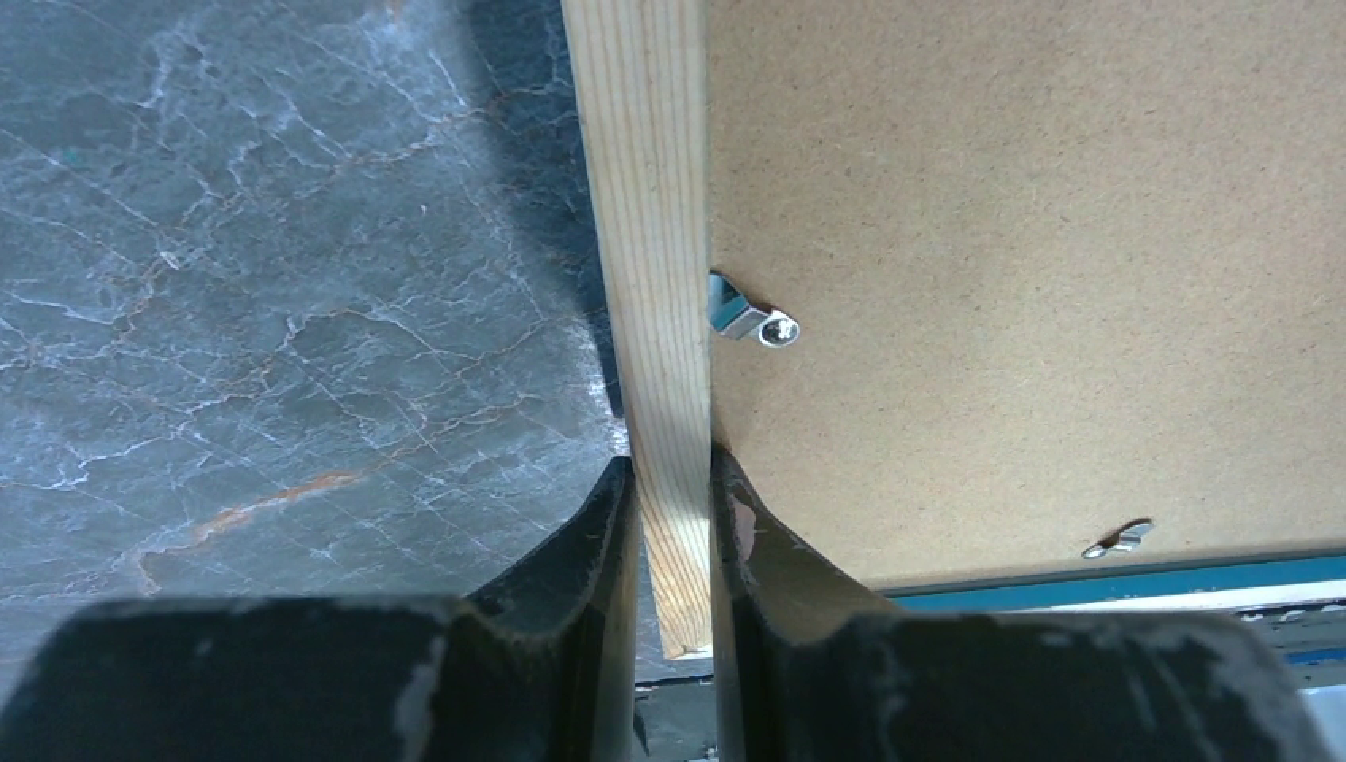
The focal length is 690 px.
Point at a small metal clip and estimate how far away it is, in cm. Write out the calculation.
Pixel: (1124, 540)
Edge pixels: (1095, 558), (1151, 524)
Size in pixels = sqrt((1151 - 1095)^2 + (558 - 524)^2) = 66 px
True size: about 1.8 cm
Distance from the camera = focal length * true size / size in pixels = 690 * 1.8 / 66 = 18.8 cm
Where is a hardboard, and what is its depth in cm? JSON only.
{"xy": [1030, 181], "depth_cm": 10.5}
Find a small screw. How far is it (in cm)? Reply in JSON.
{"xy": [783, 329], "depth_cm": 12.5}
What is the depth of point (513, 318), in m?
0.126
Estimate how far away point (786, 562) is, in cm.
8.7
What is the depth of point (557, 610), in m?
0.072
